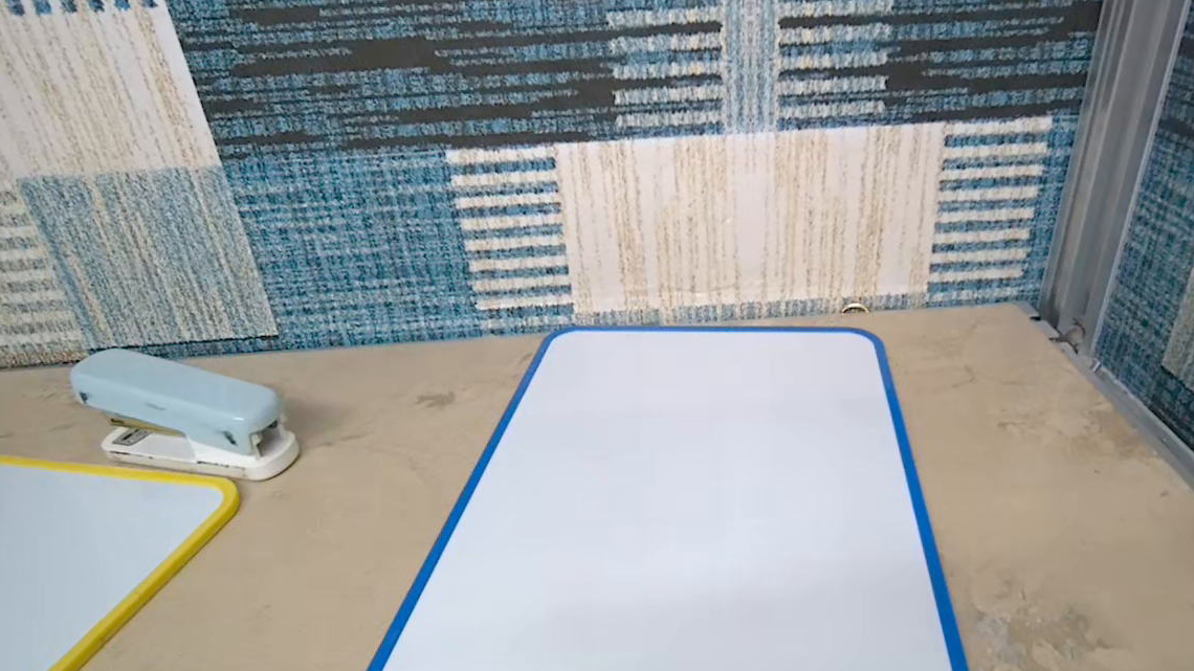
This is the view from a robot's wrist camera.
Does a rightward nudge carry the pale blue stapler toward the centre or away from the centre of the image?

toward the centre

If I push the pale blue stapler from its left side, will it move toward the centre or away from the centre of the photo?

toward the centre

